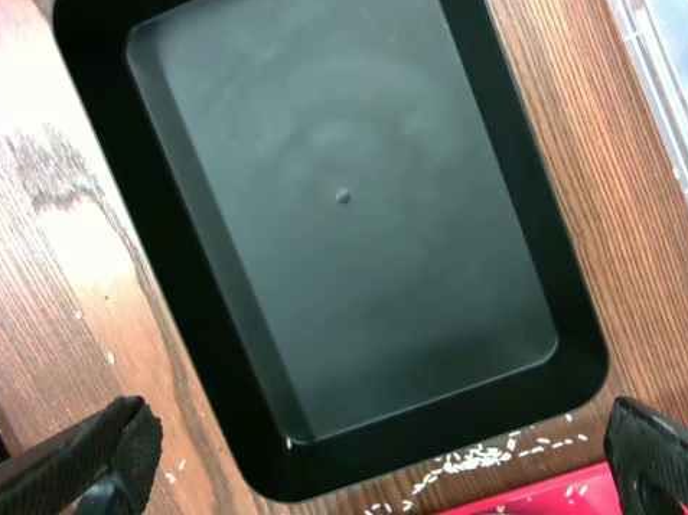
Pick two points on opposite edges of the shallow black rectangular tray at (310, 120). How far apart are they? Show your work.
Real size ≈ 19.3 cm
Edges: (152, 261), (529, 127)
Apparent size = √((529 - 152)² + (261 - 127)²) = 400 px
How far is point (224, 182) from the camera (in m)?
0.26
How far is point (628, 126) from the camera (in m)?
0.25
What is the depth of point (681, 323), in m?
0.26
